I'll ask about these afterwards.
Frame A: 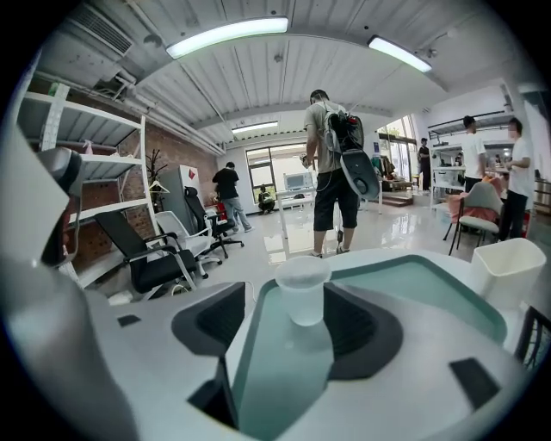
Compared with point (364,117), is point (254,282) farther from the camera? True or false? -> False.
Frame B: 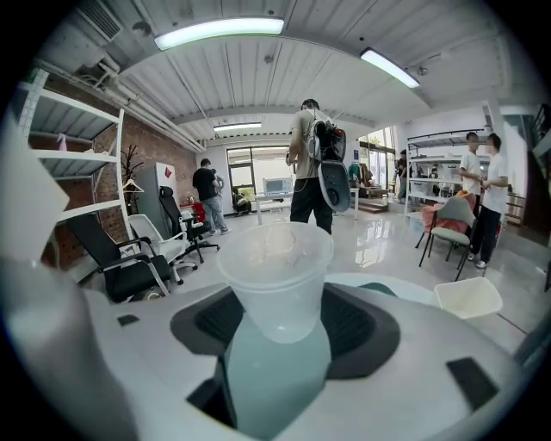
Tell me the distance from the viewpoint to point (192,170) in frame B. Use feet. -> 12.5
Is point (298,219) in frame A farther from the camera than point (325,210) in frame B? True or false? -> True.
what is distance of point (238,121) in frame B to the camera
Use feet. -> 10.3
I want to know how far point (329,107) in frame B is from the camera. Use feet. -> 8.6
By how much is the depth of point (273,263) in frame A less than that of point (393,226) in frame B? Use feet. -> 2.4
